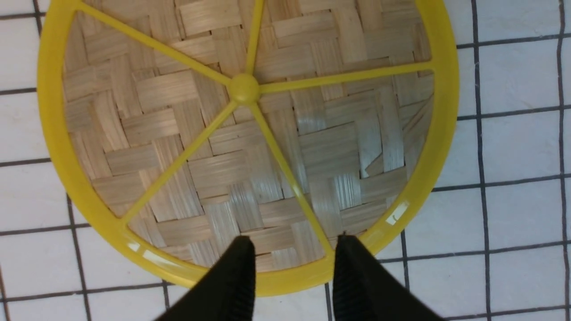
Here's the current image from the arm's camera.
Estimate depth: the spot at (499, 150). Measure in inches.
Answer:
9.0 inches
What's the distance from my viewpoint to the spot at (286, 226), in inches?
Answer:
8.1 inches
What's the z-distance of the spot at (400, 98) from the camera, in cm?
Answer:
20.4 centimetres
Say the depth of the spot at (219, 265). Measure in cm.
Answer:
9.4 centimetres
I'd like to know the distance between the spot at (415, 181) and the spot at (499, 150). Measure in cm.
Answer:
5.8 centimetres
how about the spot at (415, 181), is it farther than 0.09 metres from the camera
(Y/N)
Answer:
Y
